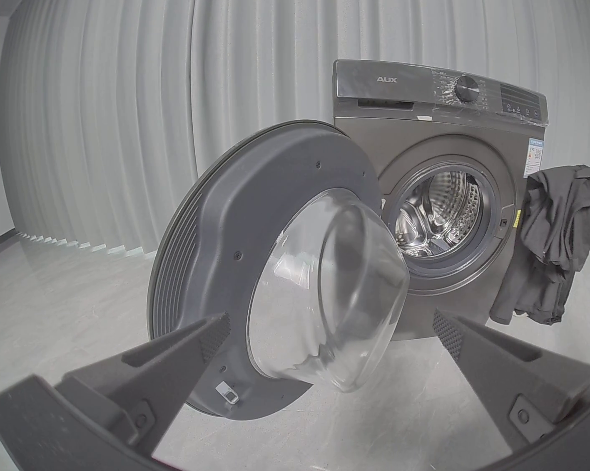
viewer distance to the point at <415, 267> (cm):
54.9
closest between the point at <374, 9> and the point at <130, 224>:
point at <374, 9>
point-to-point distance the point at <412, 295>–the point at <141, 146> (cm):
140.3
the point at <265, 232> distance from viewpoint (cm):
19.9
